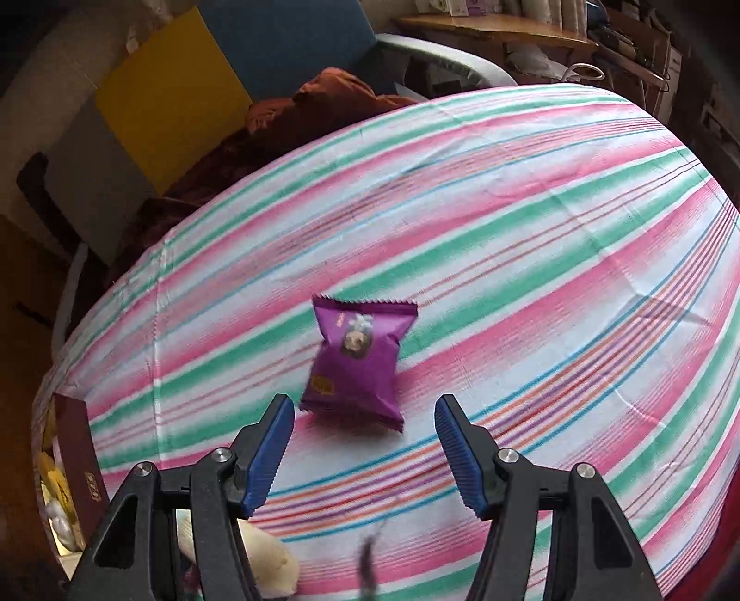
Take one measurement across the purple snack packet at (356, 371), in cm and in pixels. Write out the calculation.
Real size ≈ 5.8 cm
Endpoints: (351, 415), (366, 301)
Size in pixels = sqrt((366 - 351)^2 + (415 - 301)^2) = 115 px
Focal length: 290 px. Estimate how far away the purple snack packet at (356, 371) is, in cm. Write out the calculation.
Distance from the camera = focal length * real size / size in pixels = 290 * 5.8 / 115 = 14.6 cm
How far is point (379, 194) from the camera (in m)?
0.209
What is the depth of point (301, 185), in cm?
23.9
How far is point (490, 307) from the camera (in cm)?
15.4
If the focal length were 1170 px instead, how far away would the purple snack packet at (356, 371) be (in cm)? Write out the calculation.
Distance from the camera = focal length * real size / size in pixels = 1170 * 5.8 / 115 = 59.0 cm
